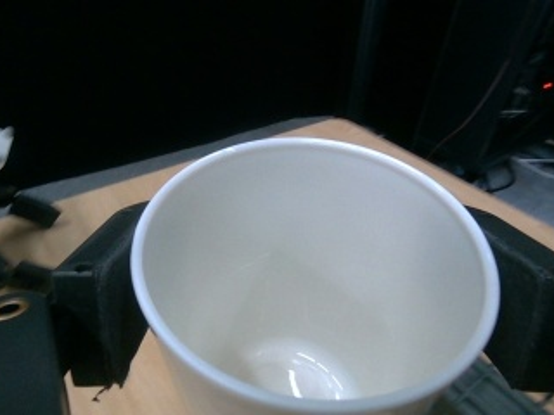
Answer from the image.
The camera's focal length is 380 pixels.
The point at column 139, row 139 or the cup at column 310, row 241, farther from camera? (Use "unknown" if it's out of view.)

point at column 139, row 139

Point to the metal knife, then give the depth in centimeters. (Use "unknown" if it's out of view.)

unknown

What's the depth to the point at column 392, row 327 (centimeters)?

10

